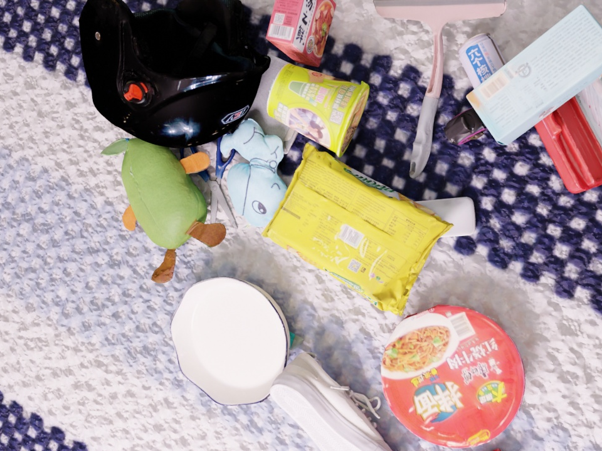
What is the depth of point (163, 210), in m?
0.874
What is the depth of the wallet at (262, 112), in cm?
89.3
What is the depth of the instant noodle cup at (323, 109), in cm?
82.4
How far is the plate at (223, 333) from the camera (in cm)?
89.3
